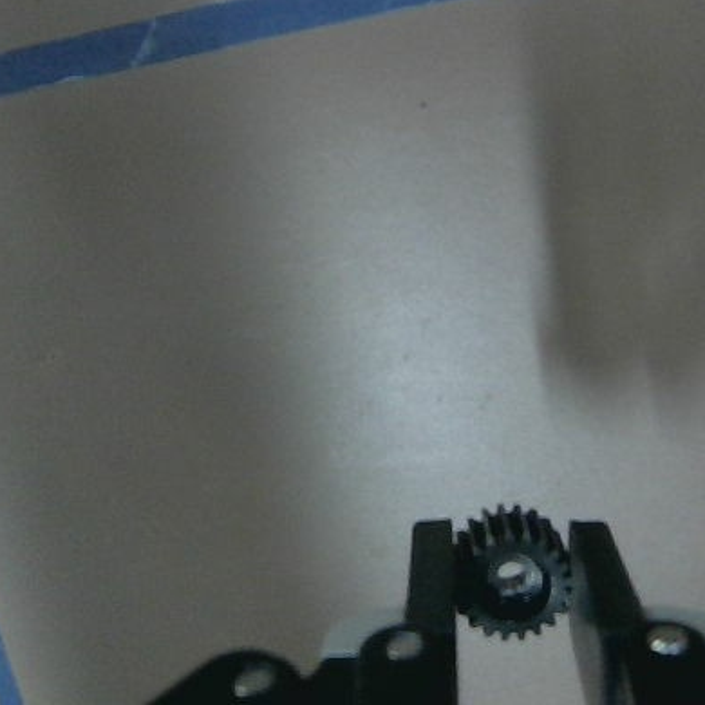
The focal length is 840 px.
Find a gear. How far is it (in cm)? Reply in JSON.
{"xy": [514, 582], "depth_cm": 14.1}
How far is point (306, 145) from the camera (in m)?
0.19
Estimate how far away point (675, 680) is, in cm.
10.4
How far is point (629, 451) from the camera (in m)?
0.20
